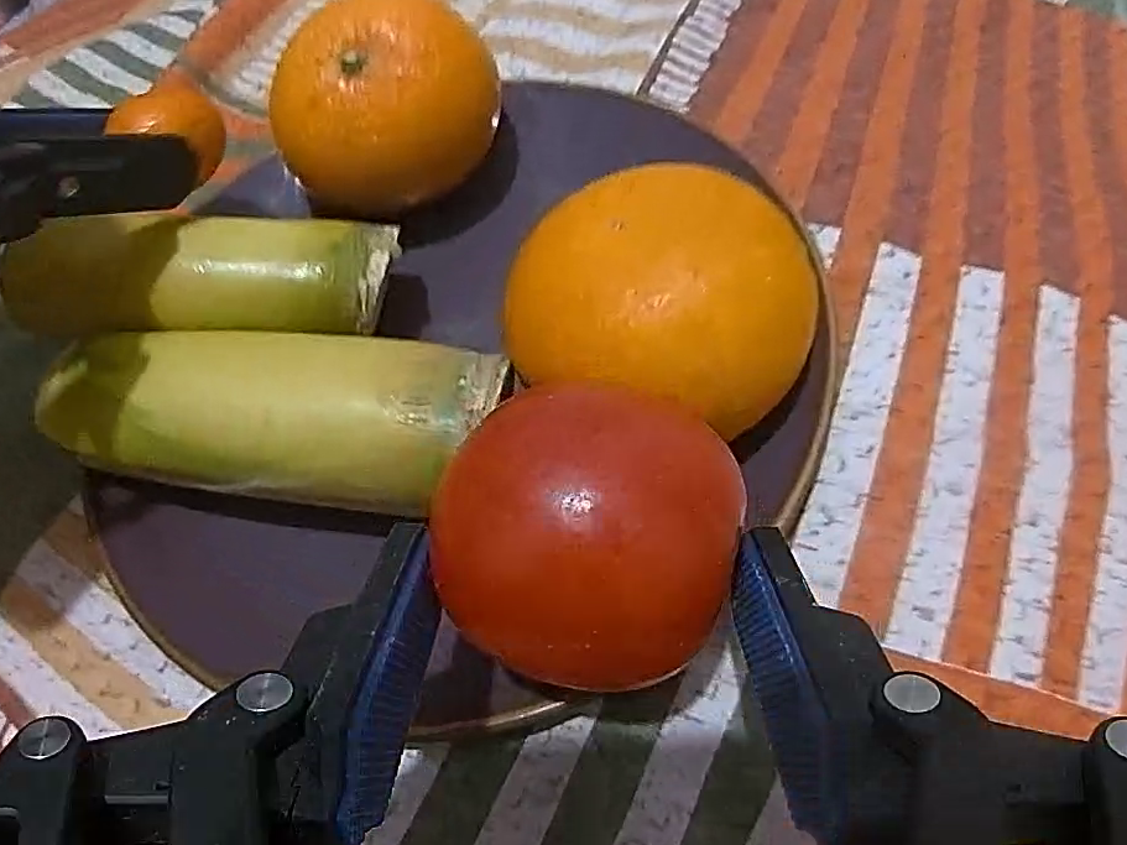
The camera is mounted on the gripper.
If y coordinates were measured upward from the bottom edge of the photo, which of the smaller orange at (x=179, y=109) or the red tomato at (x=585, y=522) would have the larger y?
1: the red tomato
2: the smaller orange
2
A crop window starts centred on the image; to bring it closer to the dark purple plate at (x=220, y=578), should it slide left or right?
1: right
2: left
2
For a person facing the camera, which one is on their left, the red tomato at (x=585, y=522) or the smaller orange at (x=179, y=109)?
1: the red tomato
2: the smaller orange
1
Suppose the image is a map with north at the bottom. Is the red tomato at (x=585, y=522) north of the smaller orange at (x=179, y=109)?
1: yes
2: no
1
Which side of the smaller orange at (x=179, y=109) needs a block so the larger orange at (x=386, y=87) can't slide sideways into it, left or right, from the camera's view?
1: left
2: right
2
